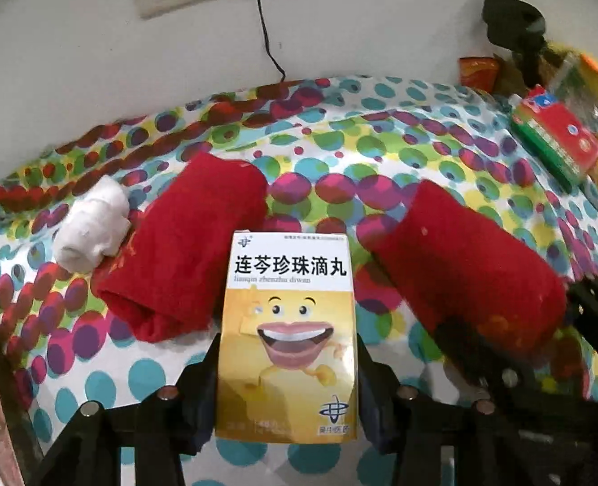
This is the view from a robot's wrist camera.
Looking at the table seen at (x=323, y=104) and the held towel seen at (x=466, y=264), the camera sits closer to the held towel.
From the viewpoint of this photo, the small white cloth roll seen at (x=92, y=229) is 13cm away.
The distance of the yellow medicine box seen at (x=286, y=337) from the point at (x=486, y=160) is about 23cm.
The distance between the lens and the yellow medicine box seen at (x=286, y=337) is 10cm.
The point at (x=266, y=40) has a depth from the camera of 21cm.
The point at (x=146, y=65) is at a depth of 19cm.
